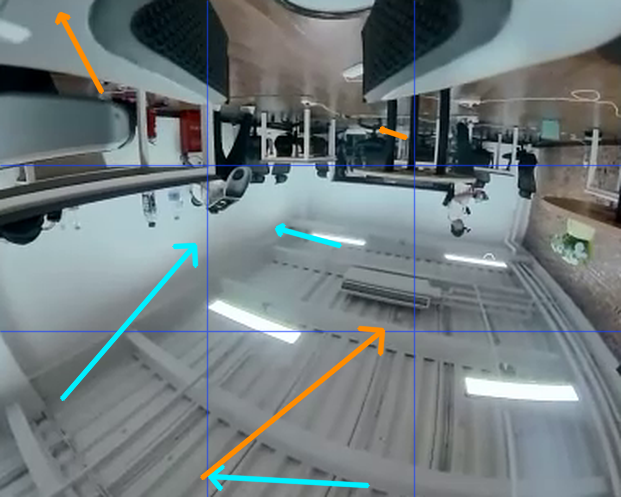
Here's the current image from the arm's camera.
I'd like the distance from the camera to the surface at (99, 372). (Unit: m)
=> 2.3
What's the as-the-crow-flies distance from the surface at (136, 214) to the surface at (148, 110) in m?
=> 1.2
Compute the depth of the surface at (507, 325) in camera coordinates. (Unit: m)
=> 3.2
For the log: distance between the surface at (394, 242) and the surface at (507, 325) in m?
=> 2.8
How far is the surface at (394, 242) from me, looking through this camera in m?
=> 5.4
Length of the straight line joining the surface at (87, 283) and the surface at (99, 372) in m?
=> 1.2
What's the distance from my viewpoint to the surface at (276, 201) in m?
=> 5.4
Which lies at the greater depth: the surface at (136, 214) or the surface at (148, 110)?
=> surface at (136, 214)
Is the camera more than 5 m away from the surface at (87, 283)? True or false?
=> false
